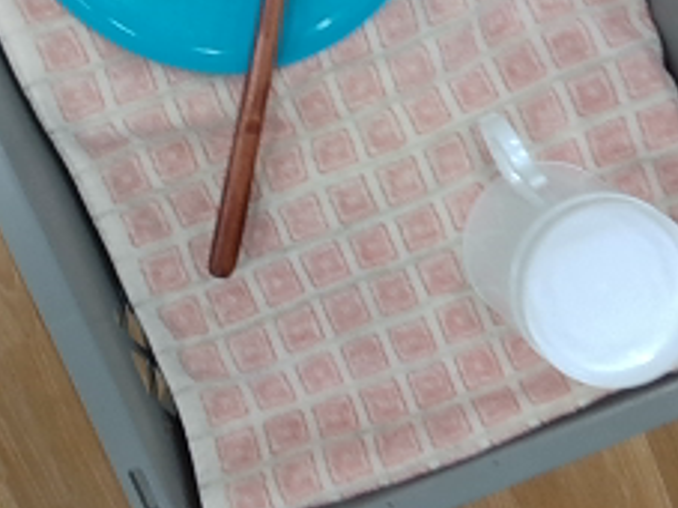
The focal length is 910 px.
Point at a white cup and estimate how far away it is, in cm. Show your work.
Location: (592, 273)
Edges: (525, 336), (610, 192)
Apparent size = sqrt((610 - 525)^2 + (336 - 192)^2) = 167 px
Real size: about 5.8 cm
Distance from the camera = focal length * real size / apparent size = 910 * 5.8 / 167 = 31.6 cm
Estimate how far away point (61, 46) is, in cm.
38.0
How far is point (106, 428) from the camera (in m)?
0.371
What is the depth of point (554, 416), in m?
0.383
